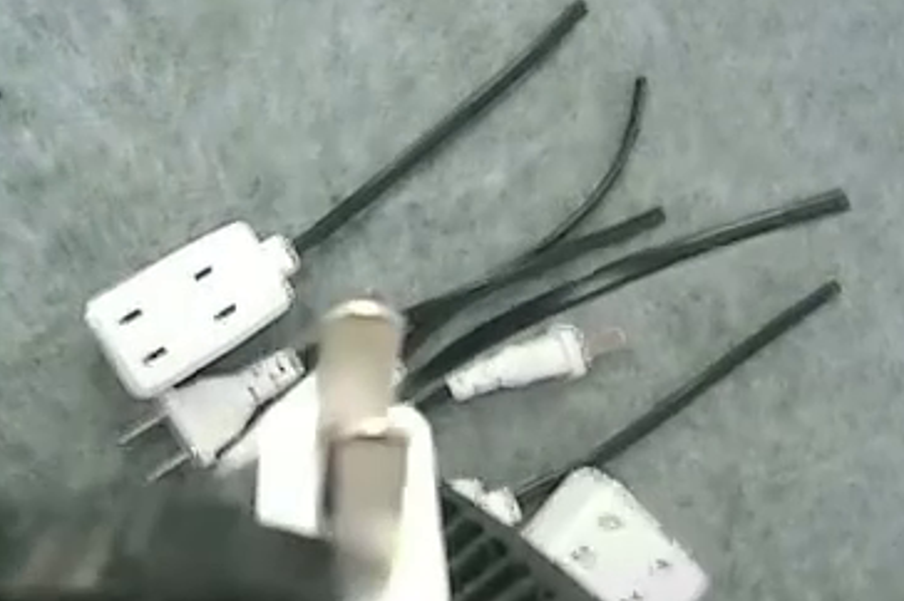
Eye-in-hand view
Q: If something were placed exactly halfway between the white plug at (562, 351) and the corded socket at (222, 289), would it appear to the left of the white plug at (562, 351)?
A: yes
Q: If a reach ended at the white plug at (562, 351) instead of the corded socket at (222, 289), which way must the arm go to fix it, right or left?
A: left
